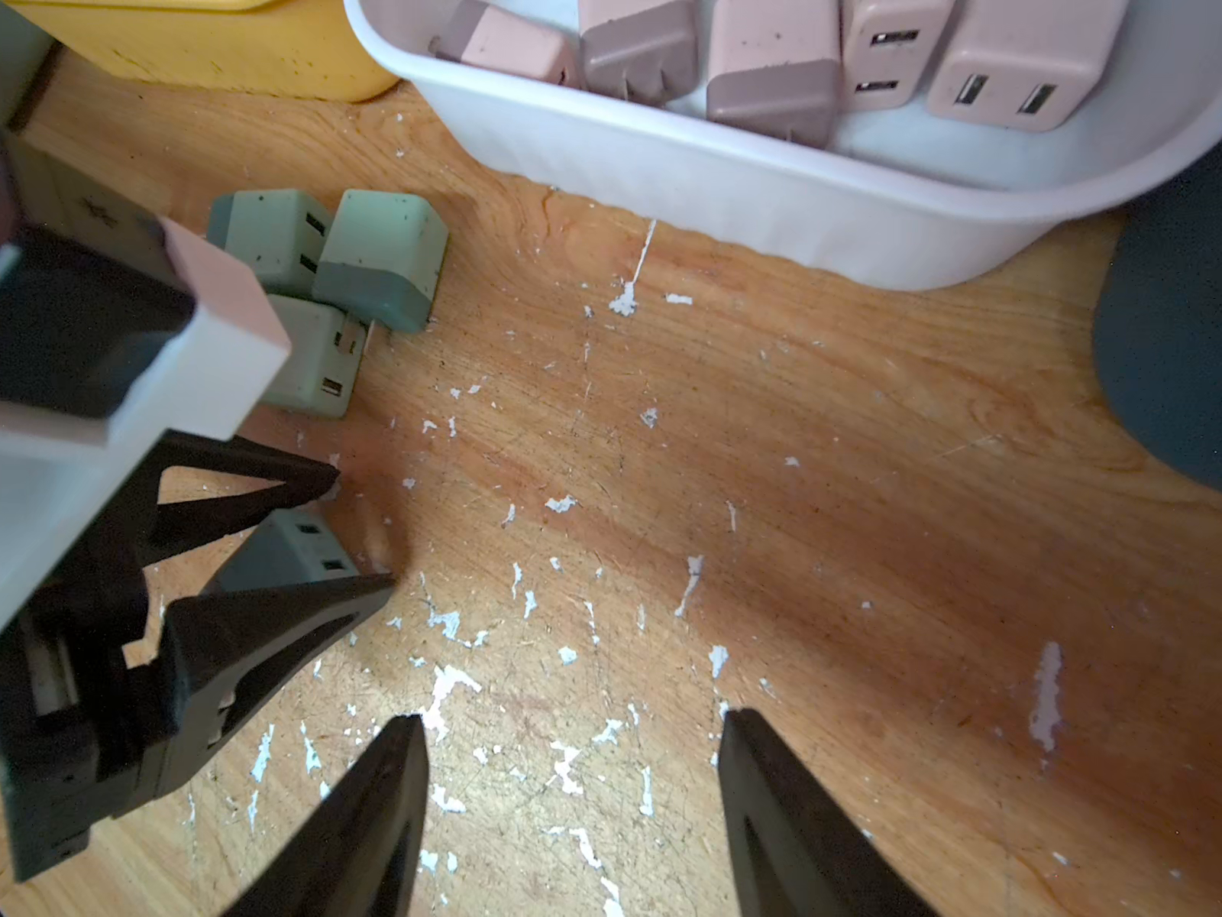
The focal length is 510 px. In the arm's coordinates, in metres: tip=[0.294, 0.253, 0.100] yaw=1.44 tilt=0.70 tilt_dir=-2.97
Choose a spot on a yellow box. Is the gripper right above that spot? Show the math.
Yellow box: at (249, 46)
Where the gripper would land: (636, 657)
Gap right in the image: about -0.152 m
Gap up in the image: about 0.225 m
Image right, in the arm's axes = (cos(yaw), sin(yaw)) = (cos(1.44), sin(1.44)) = (0.130, 0.991)
Image up, in the arm's axes = (-sin(yaw), cos(yaw)) = (-0.991, 0.130)
Move = gap right * image right + gap up * image up = -0.152 * (0.130, 0.991) + 0.225 * (-0.991, 0.130) = (-0.243, -0.121) m
Goal = tip + move = (0.294, 0.253) + (-0.243, -0.121) = (0.051, 0.132) m
Distance to move = sqrt((-0.243)^2 + (-0.121)^2) = 0.271 m
Lined up (within 0.02 m)? 0.271 >= 0.02, so no
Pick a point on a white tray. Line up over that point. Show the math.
White tray: at (906, 208)
Where the gripper would land: (636, 657)
Gap right in the image: about 0.073 m
Gap up in the image: about 0.104 m
Image right, in the arm's axes = (cos(yaw), sin(yaw)) = (cos(1.44), sin(1.44)) = (0.130, 0.991)
Image up, in the arm's axes = (-sin(yaw), cos(yaw)) = (-0.991, 0.130)
Move = gap right * image right + gap up * image up = 0.073 * (0.130, 0.991) + 0.104 * (-0.991, 0.130) = (-0.094, 0.086) m
Goal = tip + move = (0.294, 0.253) + (-0.094, 0.086) = (0.200, 0.339) m
Distance to move = sqrt((-0.094)^2 + 0.086^2) = 0.127 m
Lined up to begin with (within 0.02 m)? 0.127 >= 0.02, so no
